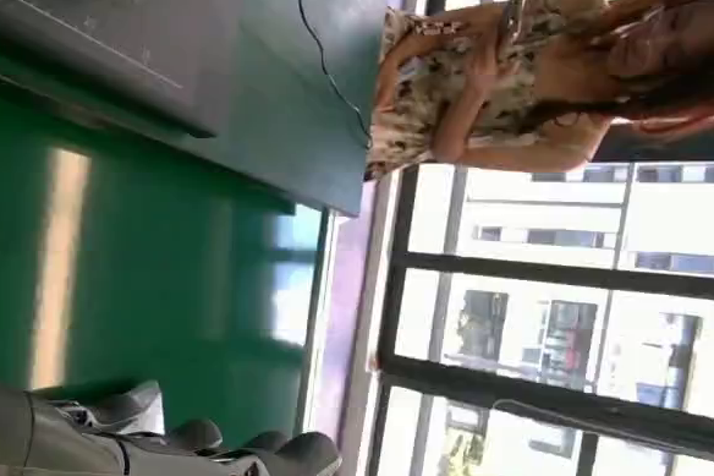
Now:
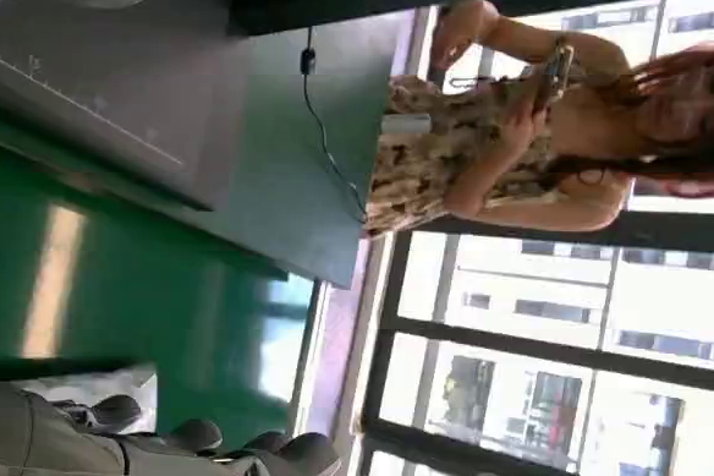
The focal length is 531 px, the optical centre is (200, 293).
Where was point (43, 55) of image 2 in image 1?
out of view
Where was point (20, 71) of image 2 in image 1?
out of view
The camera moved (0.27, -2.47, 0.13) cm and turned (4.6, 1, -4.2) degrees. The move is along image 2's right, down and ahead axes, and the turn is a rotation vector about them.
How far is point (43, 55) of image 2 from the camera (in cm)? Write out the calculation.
In image 1: out of view, so can't triangulate
Depth by eye ≈ 31.7 cm
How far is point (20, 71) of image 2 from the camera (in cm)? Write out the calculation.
In image 1: out of view, so can't triangulate
Depth by eye ≈ 30.6 cm
